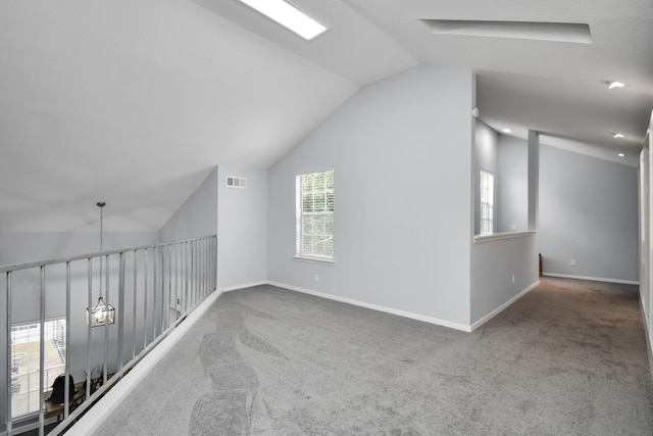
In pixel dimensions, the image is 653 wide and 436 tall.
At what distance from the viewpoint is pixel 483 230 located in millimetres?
6977

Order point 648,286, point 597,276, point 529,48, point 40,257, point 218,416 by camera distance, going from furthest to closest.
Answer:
1. point 597,276
2. point 40,257
3. point 648,286
4. point 529,48
5. point 218,416

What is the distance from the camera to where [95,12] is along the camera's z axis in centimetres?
265

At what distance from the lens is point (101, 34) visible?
281 centimetres

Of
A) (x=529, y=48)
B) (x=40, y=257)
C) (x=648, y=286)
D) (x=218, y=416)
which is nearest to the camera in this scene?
(x=218, y=416)

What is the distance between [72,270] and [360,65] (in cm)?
586

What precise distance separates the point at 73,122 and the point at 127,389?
2773 mm

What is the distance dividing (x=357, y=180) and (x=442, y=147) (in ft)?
4.22

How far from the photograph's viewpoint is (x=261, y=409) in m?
2.13

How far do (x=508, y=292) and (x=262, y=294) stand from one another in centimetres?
357

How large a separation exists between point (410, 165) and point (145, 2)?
3.06m

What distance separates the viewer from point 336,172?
5.04 metres

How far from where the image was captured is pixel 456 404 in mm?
2186

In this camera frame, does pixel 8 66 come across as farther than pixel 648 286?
No

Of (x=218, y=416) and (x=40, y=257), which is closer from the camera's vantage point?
(x=218, y=416)

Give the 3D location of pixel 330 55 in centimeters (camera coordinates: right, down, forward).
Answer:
(4, -181, 376)

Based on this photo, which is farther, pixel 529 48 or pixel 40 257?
pixel 40 257

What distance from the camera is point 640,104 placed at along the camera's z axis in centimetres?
322

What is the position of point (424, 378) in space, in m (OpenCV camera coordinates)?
(0.74, 1.21, 2.54)

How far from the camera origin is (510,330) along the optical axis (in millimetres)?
3621

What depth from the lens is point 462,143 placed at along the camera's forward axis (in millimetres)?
3686

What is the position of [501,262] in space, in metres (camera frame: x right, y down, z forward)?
(2.29, 0.59, 4.41)

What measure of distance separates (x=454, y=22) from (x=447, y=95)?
107 centimetres
